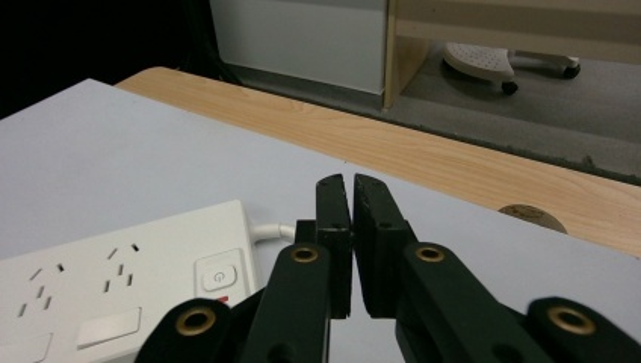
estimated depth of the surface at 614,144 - 116 centimetres
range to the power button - 18 centimetres
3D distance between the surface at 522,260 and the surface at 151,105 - 40 centimetres
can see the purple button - no
